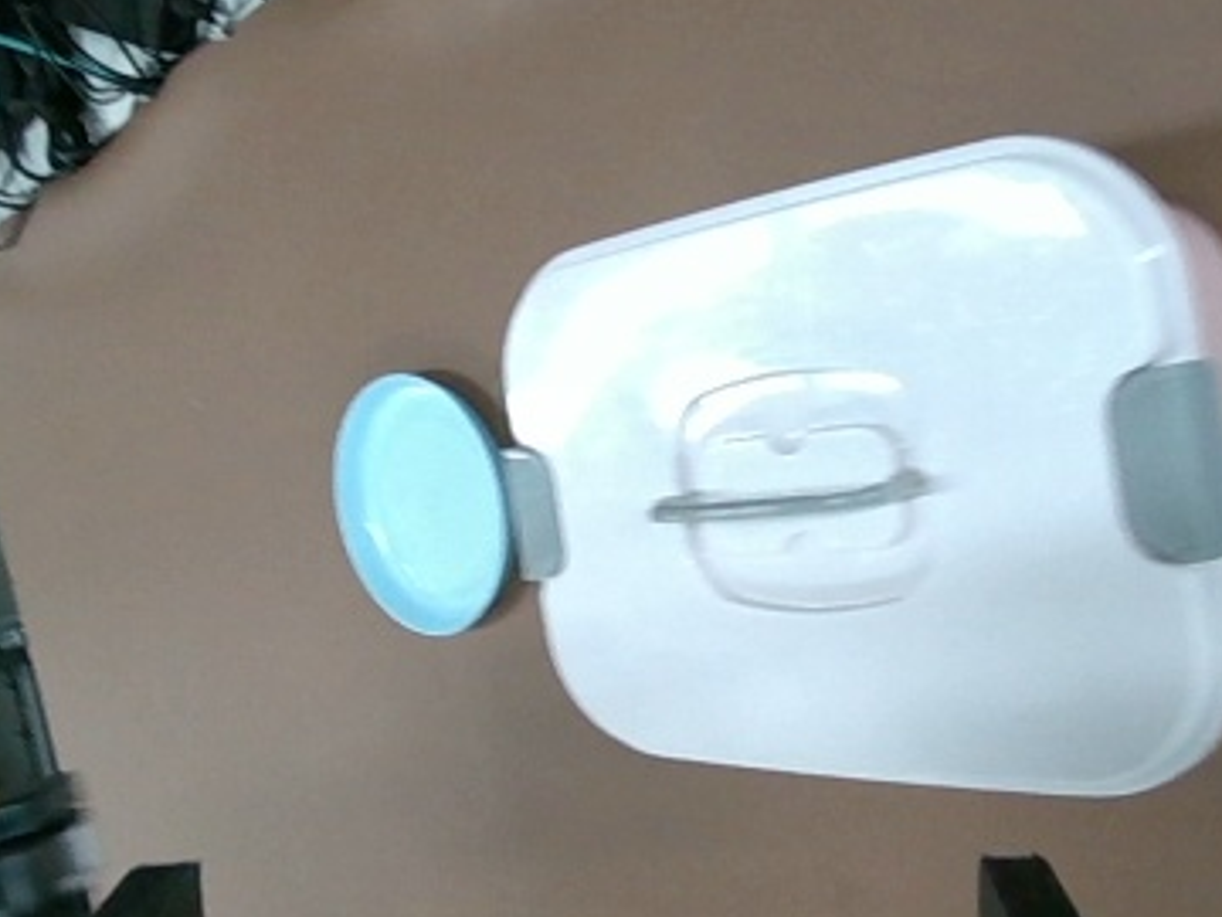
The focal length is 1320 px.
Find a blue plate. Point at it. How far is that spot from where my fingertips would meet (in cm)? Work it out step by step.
Where the fingertips would meet: pixel (594, 884), depth ≈ 16.4 cm
Blue plate: pixel (419, 487), depth ≈ 91.6 cm
Ahead = object depth - fingertip depth = 91.6 - 16.4 = 75.2 cm
Right of the fingertips ≈ -17.1 cm
Down from the fingertips ≈ -0.3 cm
Straight-line distance = √(ahead² + right² + down²) = √(75.2² + (-17.1)² + (-0.3)²) = 77.1 cm
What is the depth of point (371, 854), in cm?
104.3
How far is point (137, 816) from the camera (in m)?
1.311
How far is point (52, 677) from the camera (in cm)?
139.4
